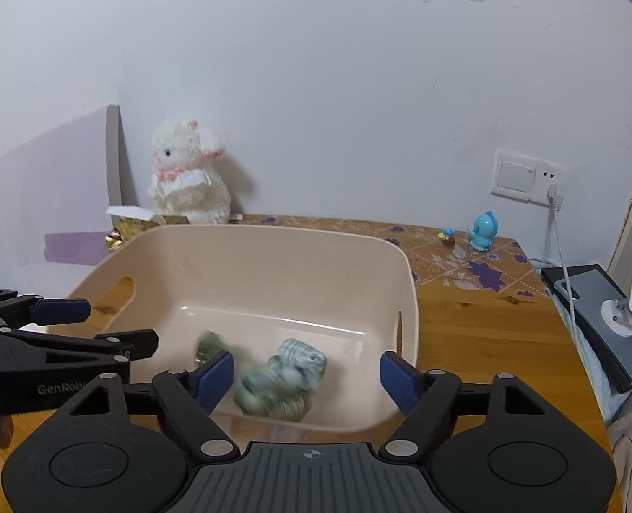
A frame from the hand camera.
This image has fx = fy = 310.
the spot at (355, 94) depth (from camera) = 20 in
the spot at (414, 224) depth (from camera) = 24 in
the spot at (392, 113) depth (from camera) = 20 in
